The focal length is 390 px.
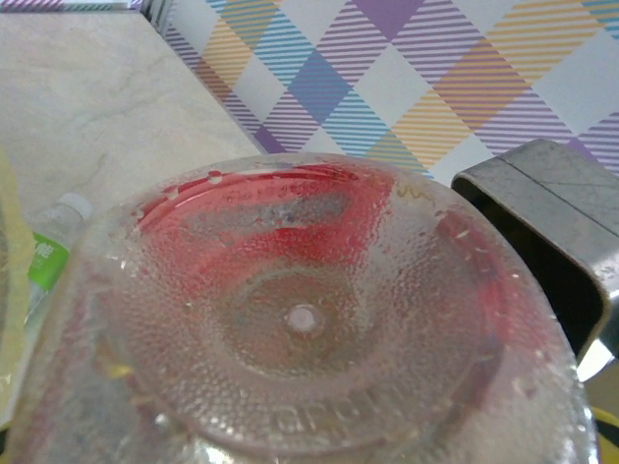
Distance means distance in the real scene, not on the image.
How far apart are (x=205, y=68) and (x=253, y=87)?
11.5cm

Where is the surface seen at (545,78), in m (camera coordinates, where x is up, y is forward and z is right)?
(0.193, 0.484, 0.296)

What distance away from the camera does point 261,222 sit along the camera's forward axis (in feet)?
0.35

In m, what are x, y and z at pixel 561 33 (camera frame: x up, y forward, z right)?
(0.234, 0.457, 0.298)

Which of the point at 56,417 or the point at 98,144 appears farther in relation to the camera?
the point at 98,144

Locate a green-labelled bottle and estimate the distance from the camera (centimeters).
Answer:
(38, 266), 32.4 centimeters

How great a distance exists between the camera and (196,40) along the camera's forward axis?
71.5cm

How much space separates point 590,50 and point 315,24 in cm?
36.5

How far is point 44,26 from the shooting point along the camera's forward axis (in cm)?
53.3

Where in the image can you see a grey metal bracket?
[544, 221]

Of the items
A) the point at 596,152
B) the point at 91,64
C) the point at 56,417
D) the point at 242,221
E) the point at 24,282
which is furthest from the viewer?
the point at 91,64

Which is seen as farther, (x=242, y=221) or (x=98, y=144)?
(x=98, y=144)

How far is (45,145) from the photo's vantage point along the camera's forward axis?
1.457 feet

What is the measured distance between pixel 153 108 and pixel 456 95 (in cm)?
44.1

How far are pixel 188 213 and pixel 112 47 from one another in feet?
2.05

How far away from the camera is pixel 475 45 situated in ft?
1.66

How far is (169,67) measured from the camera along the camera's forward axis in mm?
638

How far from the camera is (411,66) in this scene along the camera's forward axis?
55.5cm

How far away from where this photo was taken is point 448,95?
1.801 ft
